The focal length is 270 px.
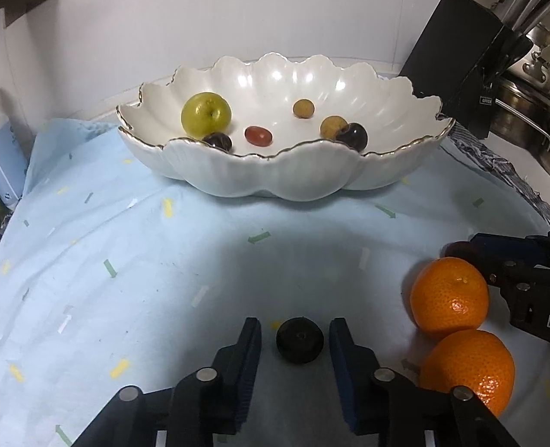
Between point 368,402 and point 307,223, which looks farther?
point 307,223

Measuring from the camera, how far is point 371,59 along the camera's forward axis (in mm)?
376

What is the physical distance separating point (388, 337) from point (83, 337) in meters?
0.170

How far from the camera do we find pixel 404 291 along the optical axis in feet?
0.433

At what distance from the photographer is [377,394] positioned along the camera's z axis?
6.3 centimetres

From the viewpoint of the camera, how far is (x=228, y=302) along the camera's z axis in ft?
0.435

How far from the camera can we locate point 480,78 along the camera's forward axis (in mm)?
242

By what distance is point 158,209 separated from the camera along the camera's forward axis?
18.5cm

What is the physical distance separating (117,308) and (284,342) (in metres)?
0.099

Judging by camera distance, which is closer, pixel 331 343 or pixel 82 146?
pixel 331 343

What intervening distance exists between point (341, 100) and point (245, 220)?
0.209 m

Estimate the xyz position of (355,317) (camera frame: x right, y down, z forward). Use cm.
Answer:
(4.0, 4.7, 12.4)

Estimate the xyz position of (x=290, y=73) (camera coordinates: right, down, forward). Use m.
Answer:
(0.017, -0.196, 0.306)

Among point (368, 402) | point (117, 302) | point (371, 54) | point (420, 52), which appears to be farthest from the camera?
point (371, 54)

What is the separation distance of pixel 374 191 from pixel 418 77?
0.296 m

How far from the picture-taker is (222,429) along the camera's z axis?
0.059m

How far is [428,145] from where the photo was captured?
129 mm

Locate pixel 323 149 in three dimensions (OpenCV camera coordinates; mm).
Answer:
(20, -32, 109)

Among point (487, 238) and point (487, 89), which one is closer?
point (487, 238)

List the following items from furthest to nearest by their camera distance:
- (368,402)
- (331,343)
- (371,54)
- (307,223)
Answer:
1. (371,54)
2. (307,223)
3. (331,343)
4. (368,402)

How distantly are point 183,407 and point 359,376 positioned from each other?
0.055m

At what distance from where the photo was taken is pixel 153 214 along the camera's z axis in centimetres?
18.2

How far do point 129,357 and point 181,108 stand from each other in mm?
245
